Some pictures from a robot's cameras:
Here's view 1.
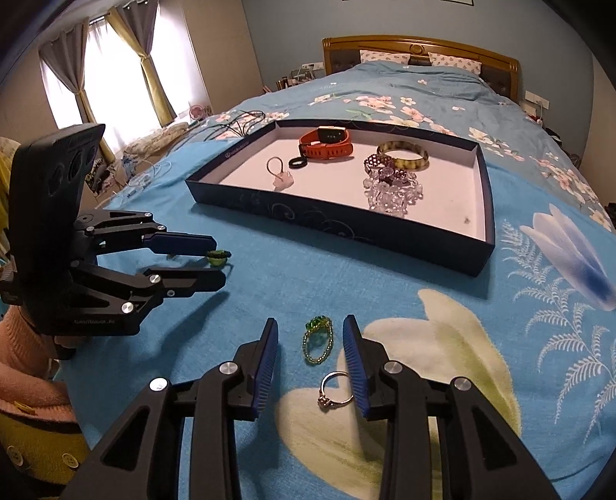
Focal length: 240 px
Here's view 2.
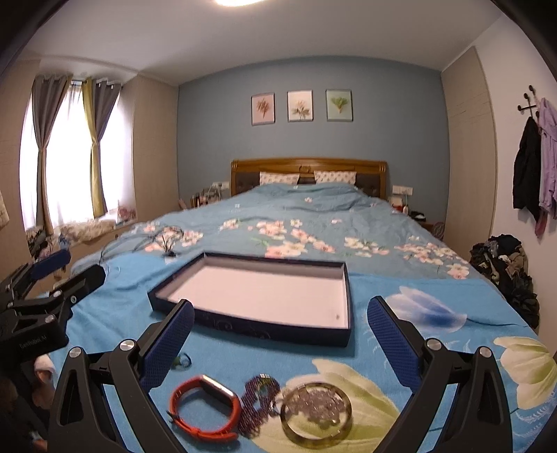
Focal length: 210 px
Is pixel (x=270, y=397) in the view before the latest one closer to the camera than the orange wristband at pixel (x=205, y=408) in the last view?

Yes.

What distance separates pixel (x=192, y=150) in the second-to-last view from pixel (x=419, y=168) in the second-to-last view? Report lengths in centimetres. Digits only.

43.5

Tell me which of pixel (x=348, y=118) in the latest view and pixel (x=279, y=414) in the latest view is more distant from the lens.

pixel (x=348, y=118) in the latest view

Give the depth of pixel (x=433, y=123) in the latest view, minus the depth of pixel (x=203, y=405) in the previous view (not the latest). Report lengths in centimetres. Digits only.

167.5

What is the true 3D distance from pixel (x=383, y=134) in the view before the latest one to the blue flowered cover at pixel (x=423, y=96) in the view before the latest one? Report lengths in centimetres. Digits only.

86.2

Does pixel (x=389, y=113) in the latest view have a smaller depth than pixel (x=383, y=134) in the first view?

No.

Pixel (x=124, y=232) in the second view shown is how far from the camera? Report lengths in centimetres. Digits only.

197.1

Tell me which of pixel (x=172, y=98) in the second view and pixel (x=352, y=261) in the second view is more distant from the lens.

pixel (x=172, y=98) in the second view

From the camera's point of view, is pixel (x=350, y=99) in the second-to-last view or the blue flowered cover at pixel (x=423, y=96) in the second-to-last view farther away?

blue flowered cover at pixel (x=423, y=96) in the second-to-last view

